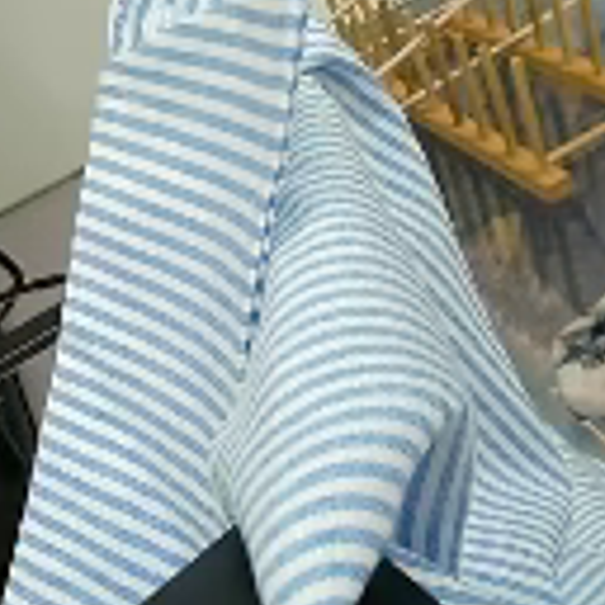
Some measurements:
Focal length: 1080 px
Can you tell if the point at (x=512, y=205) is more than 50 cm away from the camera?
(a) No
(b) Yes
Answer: (b)
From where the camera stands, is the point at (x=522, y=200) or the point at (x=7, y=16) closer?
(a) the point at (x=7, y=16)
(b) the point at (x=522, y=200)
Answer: (b)
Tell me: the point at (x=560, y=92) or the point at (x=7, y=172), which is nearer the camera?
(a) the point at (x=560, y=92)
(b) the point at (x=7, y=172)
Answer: (a)
